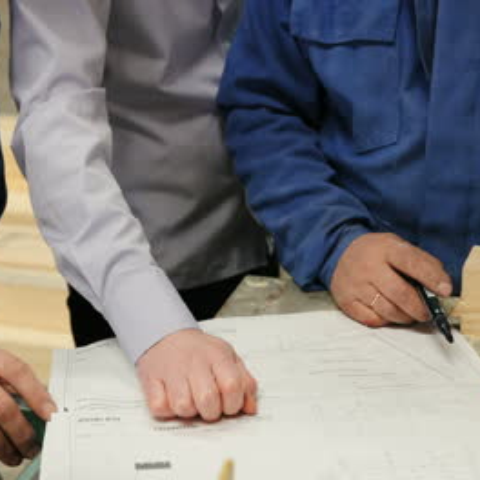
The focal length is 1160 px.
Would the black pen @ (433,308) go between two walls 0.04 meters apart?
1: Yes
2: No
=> 1
